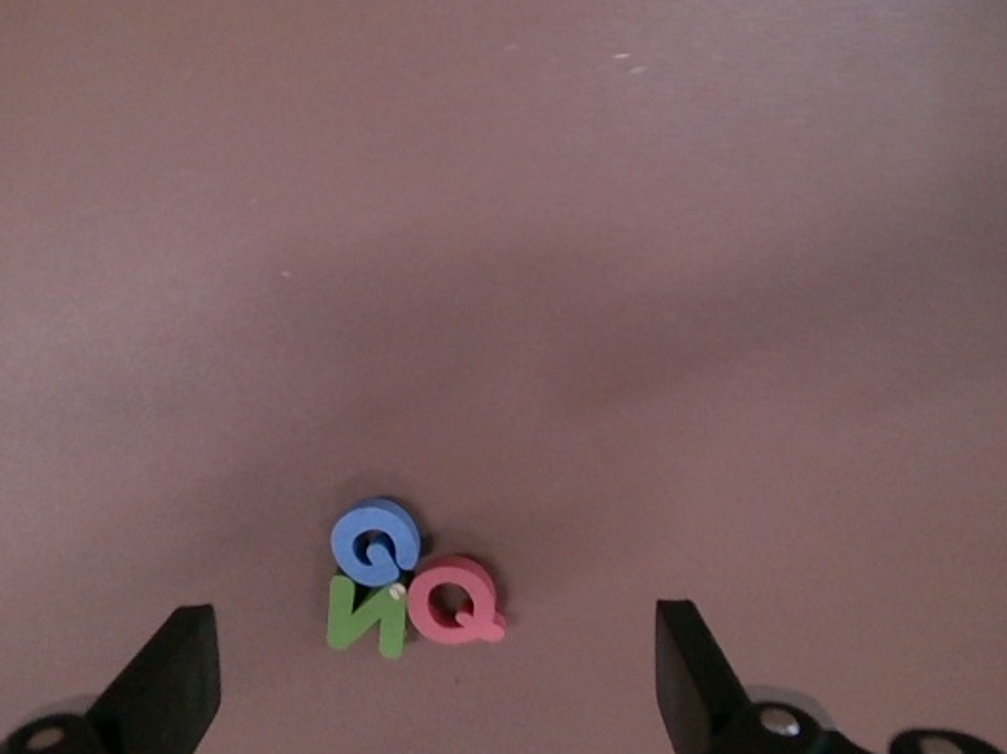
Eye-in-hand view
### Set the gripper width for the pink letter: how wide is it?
32 mm

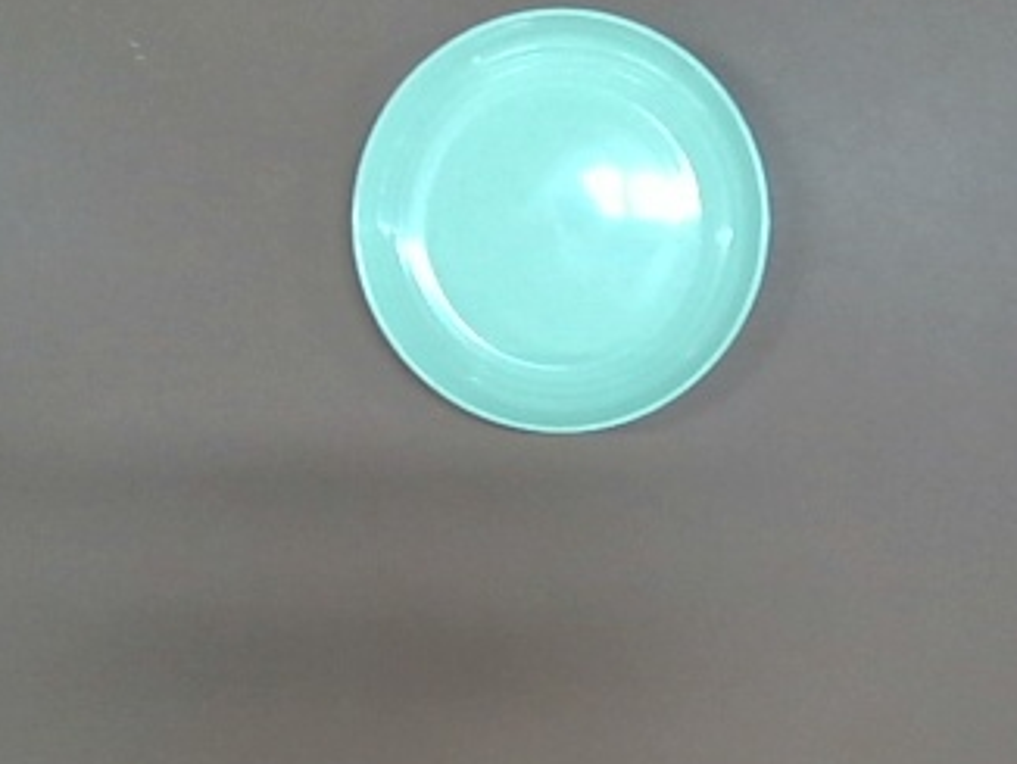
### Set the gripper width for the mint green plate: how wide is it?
199 mm

